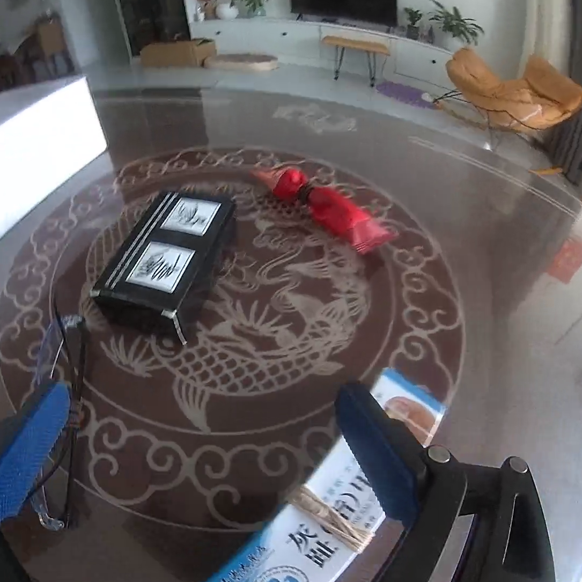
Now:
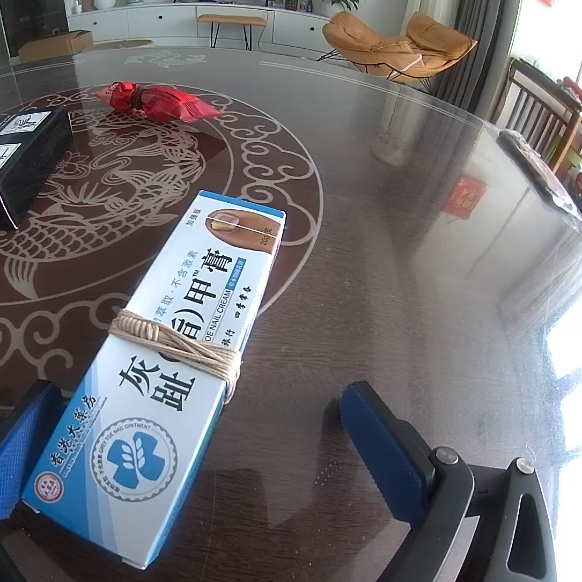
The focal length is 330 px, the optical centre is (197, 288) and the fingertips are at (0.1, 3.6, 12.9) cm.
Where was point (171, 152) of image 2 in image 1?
[339, 275]
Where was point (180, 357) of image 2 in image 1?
[333, 532]
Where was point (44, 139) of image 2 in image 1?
[215, 245]
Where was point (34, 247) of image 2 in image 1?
[205, 372]
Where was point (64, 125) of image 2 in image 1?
[231, 221]
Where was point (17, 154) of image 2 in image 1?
[191, 270]
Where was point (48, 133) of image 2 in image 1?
[218, 237]
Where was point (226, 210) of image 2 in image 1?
[400, 398]
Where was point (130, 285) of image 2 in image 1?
[297, 437]
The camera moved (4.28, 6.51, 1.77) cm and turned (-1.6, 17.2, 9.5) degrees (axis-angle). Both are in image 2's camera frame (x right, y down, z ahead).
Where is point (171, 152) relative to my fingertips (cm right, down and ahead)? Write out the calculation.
Match in image 1: (339, 275)
Lens distortion: too large to triangulate
Estimated depth ≈ 20.2 cm
Right of the camera ≈ -1.7 cm
Down from the camera ≈ -8.9 cm
Offset = (right, down, depth) - fingertips = (-1.7, -8.9, 20.2) - (0.1, 3.6, 12.9) = (-1.8, -12.5, 7.3) cm
Is that point where the fingertips would close? no
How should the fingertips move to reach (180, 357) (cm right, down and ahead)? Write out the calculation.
Match in image 1: (333, 532)
Lens distortion: too large to triangulate
Estimated depth ≈ 8.9 cm
Right of the camera = (x - centre x) × depth / focal length = (180 - 197) × 8.9 / 330 = -0.5 cm
Down from the camera = (y - centre y) × depth / focal length = (357 - 288) × 8.9 / 330 = 1.9 cm
Offset = (right, down, depth) - fingertips = (-0.5, 1.9, 8.9) - (0.1, 3.6, 12.9) = (-0.6, -1.7, -4.0) cm
Is that point where the fingertips would close? no
